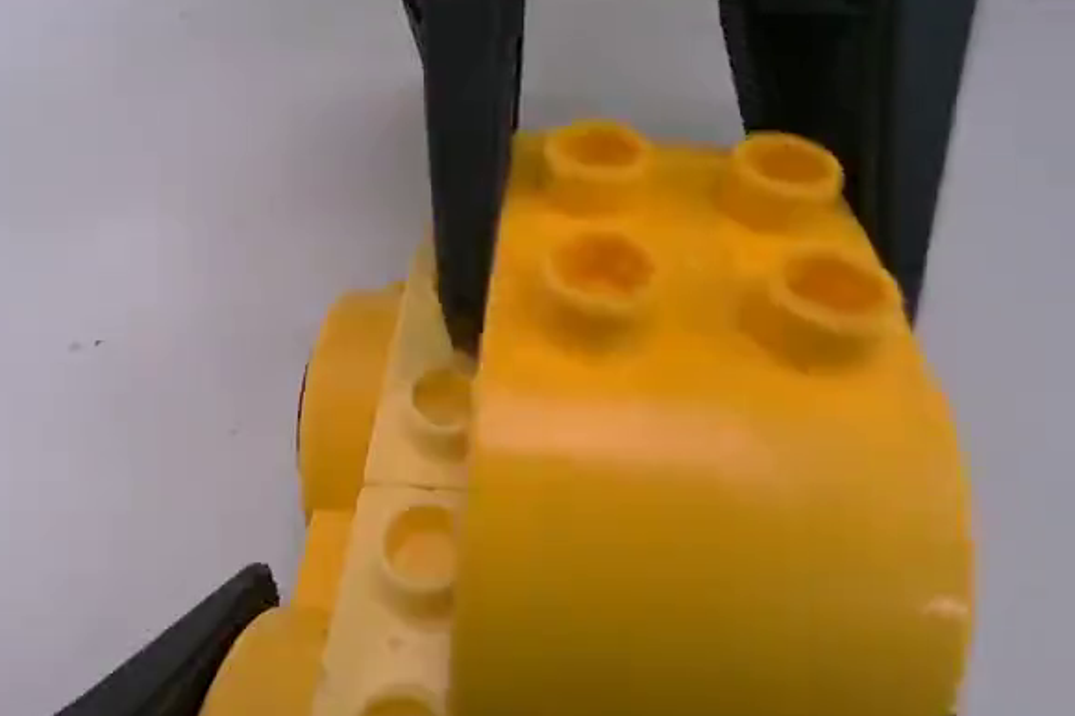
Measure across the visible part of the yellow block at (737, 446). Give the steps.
Real size ≈ 3.3 cm
Opposite edges: (473, 425), (960, 465)
Apparent size = √((960 - 473)² + (465 - 425)²) = 489 px
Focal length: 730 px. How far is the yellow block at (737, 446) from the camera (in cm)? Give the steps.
Depth = focal length · real size / apparent size = 730 · 3.3 / 489 = 4.9 cm
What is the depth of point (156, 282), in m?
0.138
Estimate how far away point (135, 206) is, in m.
0.150
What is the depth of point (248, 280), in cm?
13.9
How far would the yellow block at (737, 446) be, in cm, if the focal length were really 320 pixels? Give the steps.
Depth = focal length · real size / apparent size = 320 · 3.3 / 489 = 2.2 cm
